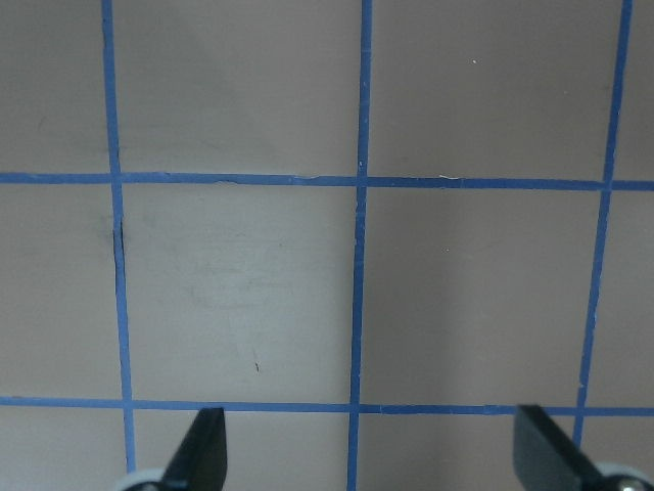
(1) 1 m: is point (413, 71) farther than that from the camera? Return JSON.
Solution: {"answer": false}
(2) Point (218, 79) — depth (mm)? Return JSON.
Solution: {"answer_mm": 449}
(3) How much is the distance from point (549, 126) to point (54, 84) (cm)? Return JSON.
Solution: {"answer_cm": 47.7}
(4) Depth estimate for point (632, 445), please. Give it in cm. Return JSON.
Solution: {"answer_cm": 51.1}
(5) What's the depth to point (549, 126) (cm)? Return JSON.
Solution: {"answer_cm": 45.7}
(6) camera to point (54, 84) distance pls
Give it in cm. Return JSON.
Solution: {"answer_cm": 45.0}
